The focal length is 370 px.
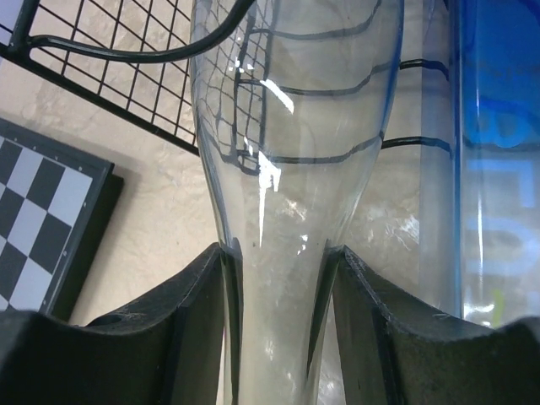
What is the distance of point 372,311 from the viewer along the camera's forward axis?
8.2cm

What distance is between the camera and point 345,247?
13.9 centimetres

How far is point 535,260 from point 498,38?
0.321 ft

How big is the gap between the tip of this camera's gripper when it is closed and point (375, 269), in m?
0.051

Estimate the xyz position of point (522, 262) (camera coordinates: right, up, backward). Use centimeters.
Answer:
(10.1, -2.4, -14.1)

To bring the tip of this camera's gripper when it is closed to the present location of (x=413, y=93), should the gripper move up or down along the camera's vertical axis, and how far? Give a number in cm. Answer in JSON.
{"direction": "up", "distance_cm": 8.3}

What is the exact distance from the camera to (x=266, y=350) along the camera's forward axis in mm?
117

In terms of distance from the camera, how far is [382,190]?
17.7 centimetres

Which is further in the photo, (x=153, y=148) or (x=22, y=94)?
(x=22, y=94)

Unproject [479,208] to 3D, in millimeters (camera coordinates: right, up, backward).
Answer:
(90, -3, -154)

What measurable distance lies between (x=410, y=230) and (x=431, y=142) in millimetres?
43

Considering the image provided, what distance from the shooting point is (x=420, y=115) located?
0.176m

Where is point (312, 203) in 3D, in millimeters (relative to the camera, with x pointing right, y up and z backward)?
(15, 0, -128)

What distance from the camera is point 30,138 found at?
31.1 cm

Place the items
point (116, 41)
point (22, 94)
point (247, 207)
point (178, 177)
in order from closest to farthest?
1. point (247, 207)
2. point (178, 177)
3. point (116, 41)
4. point (22, 94)

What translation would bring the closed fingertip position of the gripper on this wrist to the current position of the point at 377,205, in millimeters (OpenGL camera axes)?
(49, 27, -28)

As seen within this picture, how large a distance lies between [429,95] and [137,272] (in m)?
0.203

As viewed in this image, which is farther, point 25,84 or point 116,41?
point 25,84

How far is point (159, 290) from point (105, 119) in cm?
24.7

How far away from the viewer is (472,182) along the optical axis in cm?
15.7

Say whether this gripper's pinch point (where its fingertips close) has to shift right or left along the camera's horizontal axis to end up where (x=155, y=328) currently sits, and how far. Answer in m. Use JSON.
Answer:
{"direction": "left", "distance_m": 0.024}

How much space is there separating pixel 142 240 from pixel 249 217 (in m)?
0.146

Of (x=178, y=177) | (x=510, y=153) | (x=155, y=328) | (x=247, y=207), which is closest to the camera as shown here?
(x=155, y=328)

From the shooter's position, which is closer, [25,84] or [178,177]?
[178,177]

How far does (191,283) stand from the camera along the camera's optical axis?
99 millimetres

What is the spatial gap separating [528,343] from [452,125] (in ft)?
0.501

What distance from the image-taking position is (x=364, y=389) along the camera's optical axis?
0.292ft
